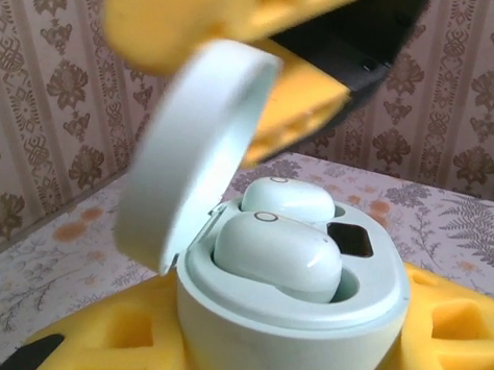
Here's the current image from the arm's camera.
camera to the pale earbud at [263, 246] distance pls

5.9 centimeters

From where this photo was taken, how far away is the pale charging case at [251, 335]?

5.2 centimeters

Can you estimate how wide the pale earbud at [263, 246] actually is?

1.0 centimeters

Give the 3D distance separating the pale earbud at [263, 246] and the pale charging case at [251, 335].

1.2 centimeters

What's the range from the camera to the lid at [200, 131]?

5.2 centimeters

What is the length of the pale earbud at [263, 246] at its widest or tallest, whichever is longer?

1.9 centimeters

